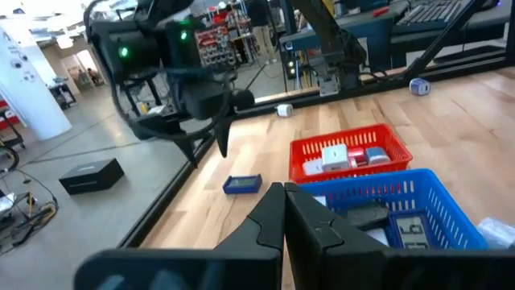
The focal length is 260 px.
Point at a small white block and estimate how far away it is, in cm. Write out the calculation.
Pixel: (335, 158)
Edge pixels: (321, 159), (347, 156)
Apparent span = sqrt((347 - 321)^2 + (159 - 156)^2) = 26 px
Real span: about 3.5 cm
Depth = focal length * real span / apparent span = 260 * 3.5 / 26 = 35.0 cm
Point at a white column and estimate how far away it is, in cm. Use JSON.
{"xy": [26, 93], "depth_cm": 422.6}
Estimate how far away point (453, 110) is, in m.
0.492
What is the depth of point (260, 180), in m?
0.453
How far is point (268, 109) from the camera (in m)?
0.752
